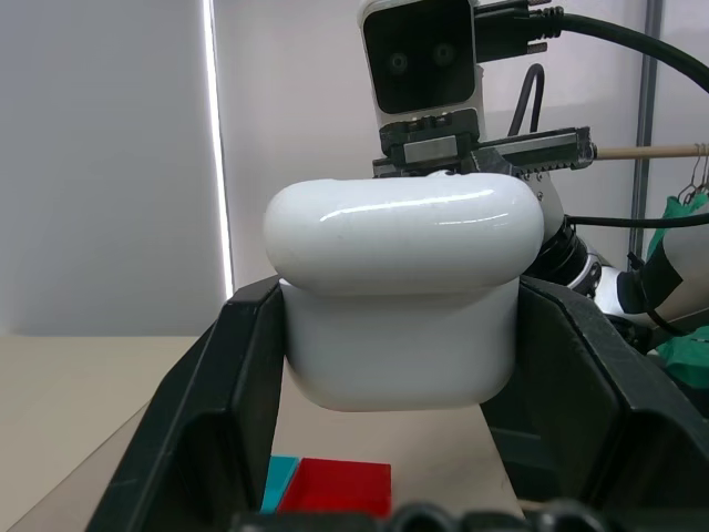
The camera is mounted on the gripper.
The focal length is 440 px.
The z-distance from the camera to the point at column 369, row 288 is 8 cm.
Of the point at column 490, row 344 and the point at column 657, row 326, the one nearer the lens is the point at column 490, row 344.
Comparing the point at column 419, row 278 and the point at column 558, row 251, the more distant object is the point at column 558, row 251.
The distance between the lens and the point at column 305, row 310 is 9 cm.
